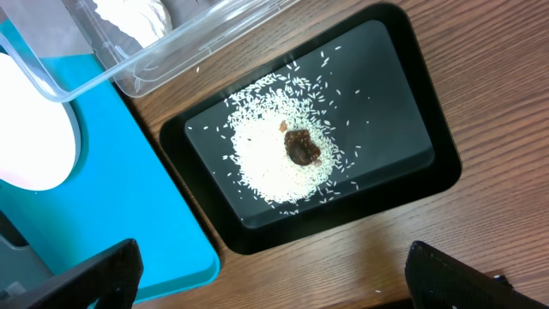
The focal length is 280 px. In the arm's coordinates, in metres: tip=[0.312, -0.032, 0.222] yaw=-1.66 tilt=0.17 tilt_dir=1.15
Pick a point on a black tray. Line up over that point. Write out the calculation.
Black tray: pixel (407, 167)
Where the gripper would land: (306, 110)
Gap right in the picture ≈ 0.114 m
Gap up in the picture ≈ -0.059 m
Picture right, in the arm's axes = (cos(yaw), sin(yaw)) = (cos(-1.66), sin(-1.66)) = (-0.089, -0.996)
Picture up, in the arm's axes = (-sin(yaw), cos(yaw)) = (0.996, -0.089)
Move = gap right × picture right + gap up × picture up = 0.114 × (-0.089, -0.996) + (-0.059) × (0.996, -0.089) = (-0.069, -0.108) m
Target = tip + move = (0.312, -0.032) + (-0.069, -0.108) = (0.243, -0.140) m
Length of the move = √((-0.069)² + (-0.108)²) = 0.128 m
Lined up before the move (within 0.02 m)? 0.128 ≥ 0.02, so no
